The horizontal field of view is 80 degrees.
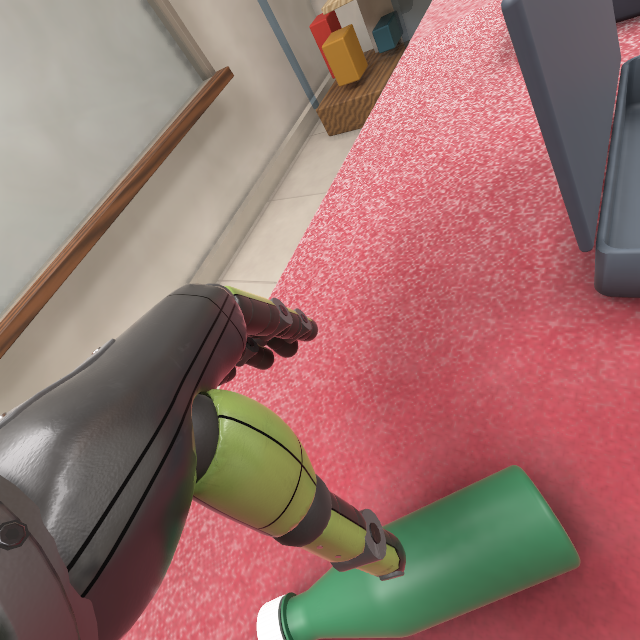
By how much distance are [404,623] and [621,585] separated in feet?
0.363

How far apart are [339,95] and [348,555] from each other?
246.9 centimetres

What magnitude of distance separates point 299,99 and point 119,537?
2874 millimetres

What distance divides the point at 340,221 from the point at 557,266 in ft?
0.837

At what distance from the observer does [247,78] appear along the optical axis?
7.117ft

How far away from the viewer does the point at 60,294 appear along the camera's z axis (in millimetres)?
1532

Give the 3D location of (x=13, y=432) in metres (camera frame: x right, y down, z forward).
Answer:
(-0.056, 0.021, 0.069)

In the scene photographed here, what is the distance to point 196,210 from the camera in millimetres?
1985

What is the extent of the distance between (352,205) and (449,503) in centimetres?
37.5

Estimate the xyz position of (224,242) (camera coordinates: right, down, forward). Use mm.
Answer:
(-515, -418, 2057)

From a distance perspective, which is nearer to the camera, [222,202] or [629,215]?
[629,215]

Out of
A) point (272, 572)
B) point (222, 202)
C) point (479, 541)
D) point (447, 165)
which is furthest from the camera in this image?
point (222, 202)

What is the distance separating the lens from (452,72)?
0.555 meters

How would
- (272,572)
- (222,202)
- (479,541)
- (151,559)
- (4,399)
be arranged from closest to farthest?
(151,559), (479,541), (272,572), (4,399), (222,202)

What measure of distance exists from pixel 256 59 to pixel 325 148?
62.8cm

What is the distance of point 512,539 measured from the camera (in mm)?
183

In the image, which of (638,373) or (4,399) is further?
(4,399)

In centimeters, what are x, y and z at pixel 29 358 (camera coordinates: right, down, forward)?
(-111.9, 14.8, 146.9)

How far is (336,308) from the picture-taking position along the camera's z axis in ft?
1.309

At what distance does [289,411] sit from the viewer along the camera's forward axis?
353 mm

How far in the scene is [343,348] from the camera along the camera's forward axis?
0.364m

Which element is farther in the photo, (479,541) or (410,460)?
(410,460)

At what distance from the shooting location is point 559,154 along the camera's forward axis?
0.655 feet
